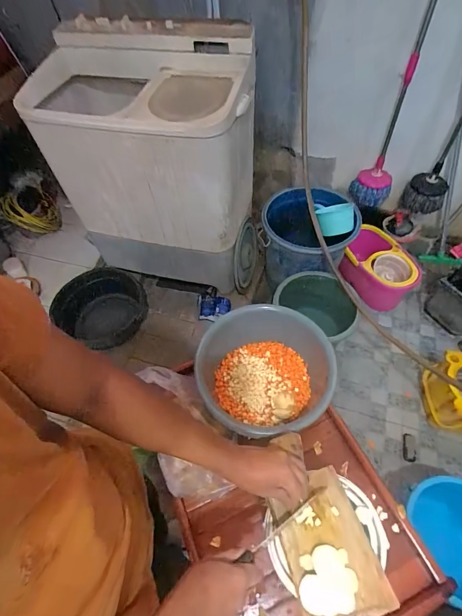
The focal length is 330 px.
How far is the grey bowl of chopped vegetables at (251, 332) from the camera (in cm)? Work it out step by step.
Edges: (193, 369), (337, 369)
Physical size ≈ 33.3 cm
Size in the image = 337 − 193 = 144 px
Depth = focal length × physical size ÷ size in the image = 330 × 33.3 ÷ 144 = 76.3 cm
